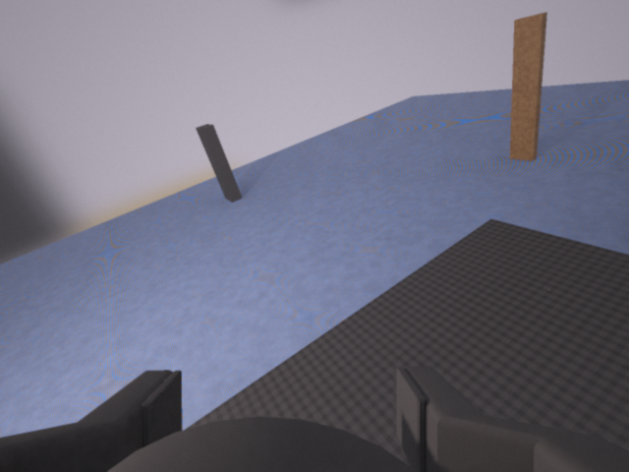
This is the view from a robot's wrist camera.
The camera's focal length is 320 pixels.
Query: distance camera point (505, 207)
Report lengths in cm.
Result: The camera is 189 cm from point (505, 207).
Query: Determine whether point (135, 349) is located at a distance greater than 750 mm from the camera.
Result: Yes
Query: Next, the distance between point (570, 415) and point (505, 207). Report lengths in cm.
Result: It's about 187 cm.
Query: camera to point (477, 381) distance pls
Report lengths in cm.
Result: That's 33 cm.
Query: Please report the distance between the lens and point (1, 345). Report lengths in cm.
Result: Roughly 203 cm from the viewpoint.
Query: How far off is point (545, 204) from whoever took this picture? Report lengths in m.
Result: Depth: 1.82 m.
